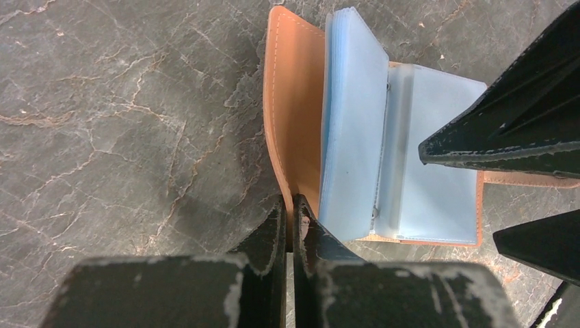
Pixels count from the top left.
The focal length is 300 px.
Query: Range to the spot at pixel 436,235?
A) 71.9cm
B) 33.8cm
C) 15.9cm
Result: C) 15.9cm
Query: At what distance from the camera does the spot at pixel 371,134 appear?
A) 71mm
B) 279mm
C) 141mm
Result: C) 141mm
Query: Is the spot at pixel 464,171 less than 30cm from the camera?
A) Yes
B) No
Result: A) Yes
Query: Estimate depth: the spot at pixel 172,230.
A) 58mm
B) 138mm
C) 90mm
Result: B) 138mm
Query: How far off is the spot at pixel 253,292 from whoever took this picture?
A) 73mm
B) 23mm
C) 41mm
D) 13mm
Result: C) 41mm
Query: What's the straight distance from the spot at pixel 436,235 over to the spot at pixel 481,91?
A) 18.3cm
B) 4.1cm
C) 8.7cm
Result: C) 8.7cm
